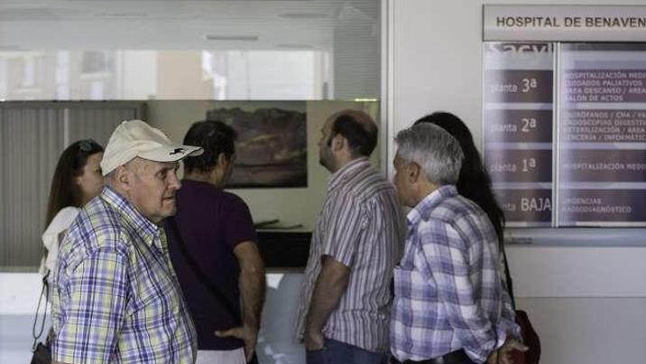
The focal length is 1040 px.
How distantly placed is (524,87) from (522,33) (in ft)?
0.79

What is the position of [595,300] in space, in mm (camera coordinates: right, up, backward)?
(1247, -542, -4790)

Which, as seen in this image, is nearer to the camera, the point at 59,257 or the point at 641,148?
the point at 59,257

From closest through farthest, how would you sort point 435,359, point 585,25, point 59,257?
point 59,257
point 435,359
point 585,25

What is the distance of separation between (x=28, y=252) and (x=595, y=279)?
8.67 ft

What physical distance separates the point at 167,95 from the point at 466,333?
204 cm

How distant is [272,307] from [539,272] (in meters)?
1.23

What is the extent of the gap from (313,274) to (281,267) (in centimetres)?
62

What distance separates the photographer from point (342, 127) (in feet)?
14.0

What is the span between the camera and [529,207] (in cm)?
473

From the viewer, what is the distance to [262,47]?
4.78 meters

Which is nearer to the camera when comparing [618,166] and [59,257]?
[59,257]

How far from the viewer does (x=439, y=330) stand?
3363mm

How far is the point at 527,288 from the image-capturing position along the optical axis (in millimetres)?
4750

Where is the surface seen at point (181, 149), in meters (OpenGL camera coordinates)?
(-0.39, 0.09, -2.87)

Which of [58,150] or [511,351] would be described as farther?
[58,150]

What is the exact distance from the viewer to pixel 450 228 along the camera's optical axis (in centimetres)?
329

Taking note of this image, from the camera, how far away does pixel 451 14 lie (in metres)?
4.70

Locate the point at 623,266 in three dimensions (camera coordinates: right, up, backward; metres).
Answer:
(1.38, -0.38, -4.78)

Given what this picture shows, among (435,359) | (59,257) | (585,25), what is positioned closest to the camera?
(59,257)

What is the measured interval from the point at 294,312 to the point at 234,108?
1016 millimetres

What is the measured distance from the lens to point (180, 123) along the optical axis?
16.4 ft

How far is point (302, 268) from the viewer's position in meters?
4.87
